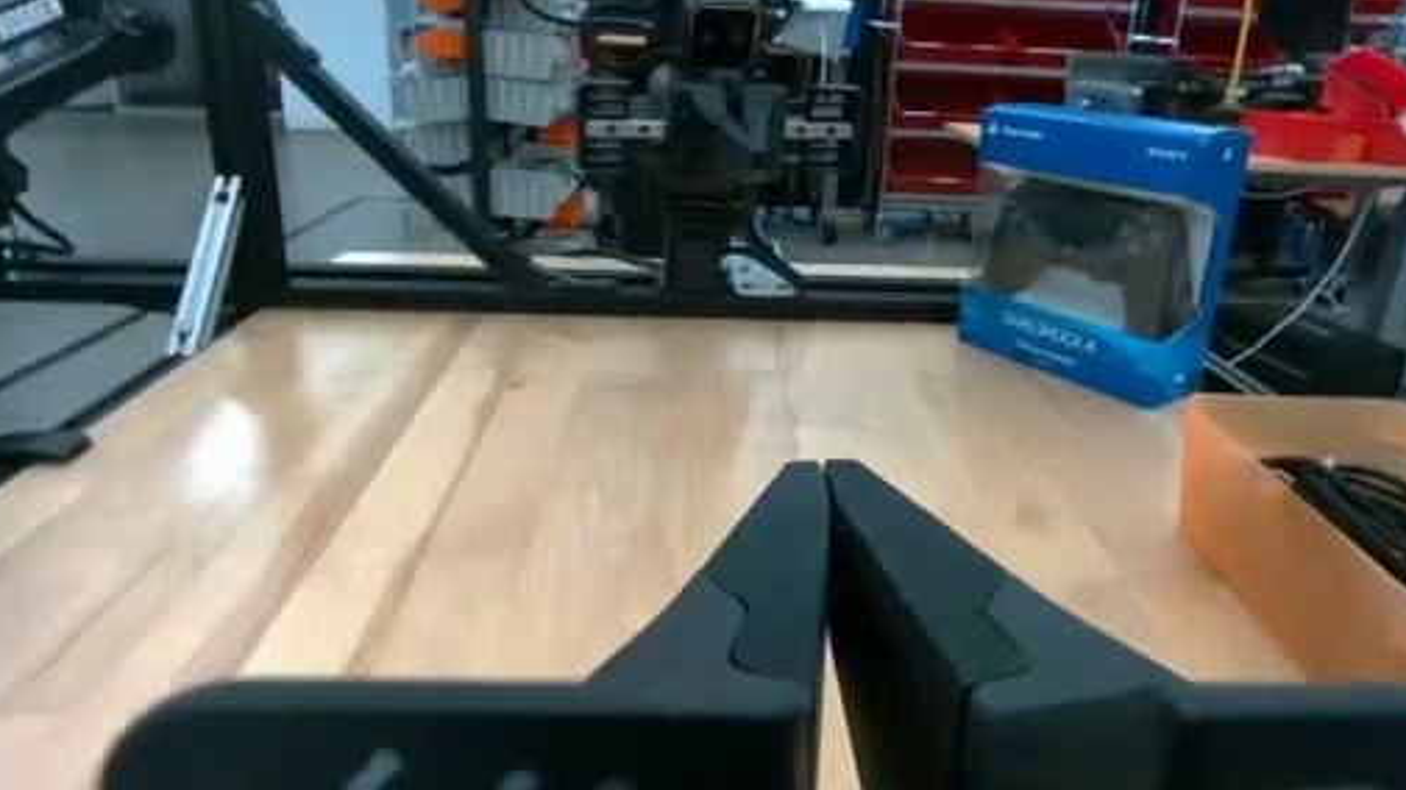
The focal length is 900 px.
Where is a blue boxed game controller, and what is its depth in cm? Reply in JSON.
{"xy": [1106, 184], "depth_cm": 59.6}
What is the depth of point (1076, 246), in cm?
63.2
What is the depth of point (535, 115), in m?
2.64
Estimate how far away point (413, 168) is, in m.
0.70
